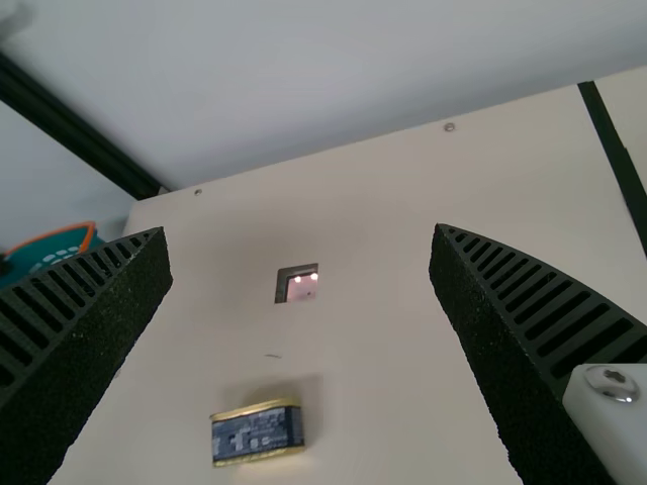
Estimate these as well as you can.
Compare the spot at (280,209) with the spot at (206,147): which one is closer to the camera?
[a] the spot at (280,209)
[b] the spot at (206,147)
[a] the spot at (280,209)
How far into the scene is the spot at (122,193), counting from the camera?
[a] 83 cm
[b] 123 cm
[a] 83 cm
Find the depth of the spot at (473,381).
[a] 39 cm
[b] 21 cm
[a] 39 cm
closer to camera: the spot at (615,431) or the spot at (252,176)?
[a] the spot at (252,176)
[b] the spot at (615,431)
[b] the spot at (615,431)
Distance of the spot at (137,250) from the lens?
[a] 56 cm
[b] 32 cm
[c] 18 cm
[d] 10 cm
[d] 10 cm
